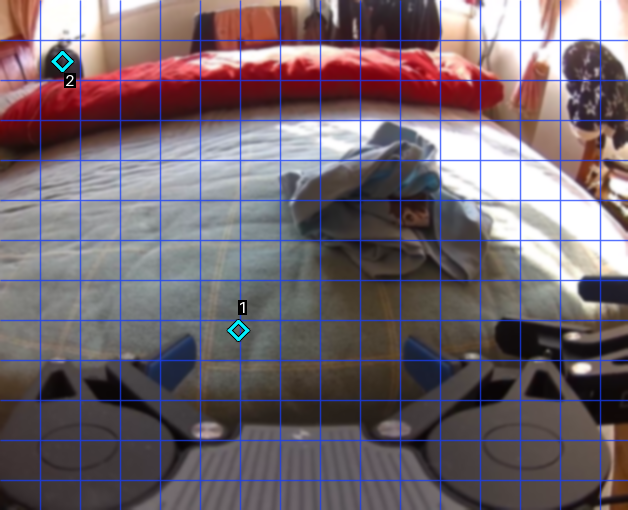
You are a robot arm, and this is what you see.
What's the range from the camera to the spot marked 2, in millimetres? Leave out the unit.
1141
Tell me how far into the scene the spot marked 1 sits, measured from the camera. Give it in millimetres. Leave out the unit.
263
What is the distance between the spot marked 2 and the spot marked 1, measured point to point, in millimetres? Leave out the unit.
2027
